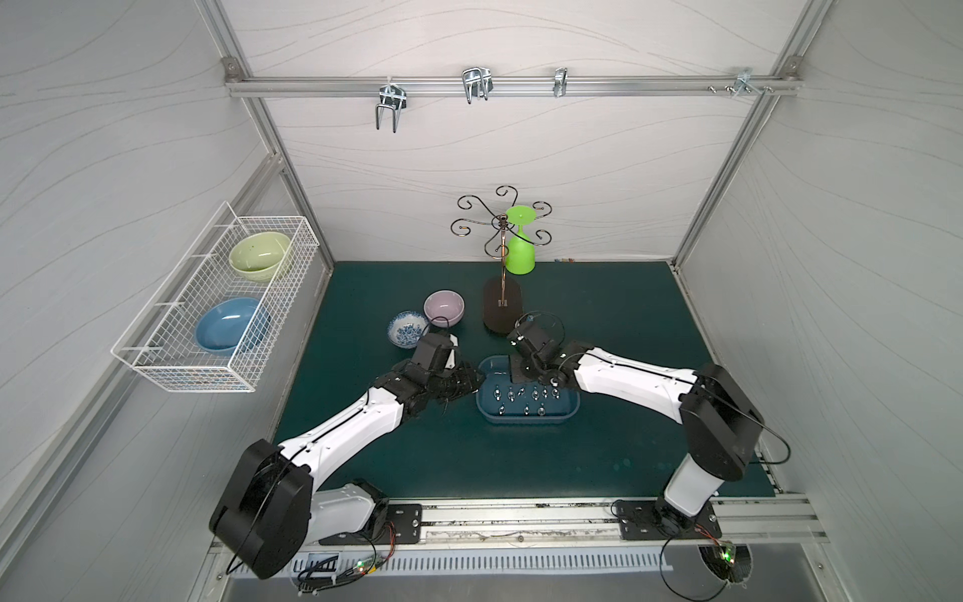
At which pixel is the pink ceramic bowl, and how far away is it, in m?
(443, 308), 1.070 m
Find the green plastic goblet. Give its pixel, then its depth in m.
(520, 254), 0.949 m
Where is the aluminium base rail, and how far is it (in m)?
(804, 516), 0.785 m
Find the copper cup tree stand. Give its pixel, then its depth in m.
(503, 299), 1.091 m
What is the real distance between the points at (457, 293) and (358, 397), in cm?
54.0
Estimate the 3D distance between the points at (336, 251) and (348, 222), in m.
0.140
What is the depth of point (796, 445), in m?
0.811
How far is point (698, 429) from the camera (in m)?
0.457
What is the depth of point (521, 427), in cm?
89.3
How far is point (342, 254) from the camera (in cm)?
124.0
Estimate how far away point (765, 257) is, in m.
0.881
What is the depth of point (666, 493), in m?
0.646
